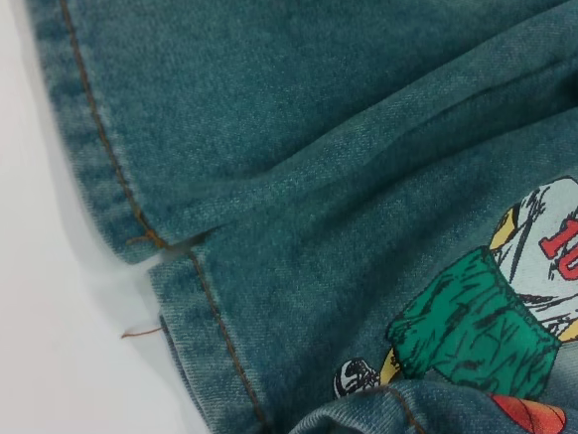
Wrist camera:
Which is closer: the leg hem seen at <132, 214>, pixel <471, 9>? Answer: The leg hem seen at <132, 214>, I think.
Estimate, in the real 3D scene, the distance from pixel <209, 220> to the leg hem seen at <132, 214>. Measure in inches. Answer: About 1.0 in apart.
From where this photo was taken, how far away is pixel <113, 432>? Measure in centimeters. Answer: Around 18.8 cm.
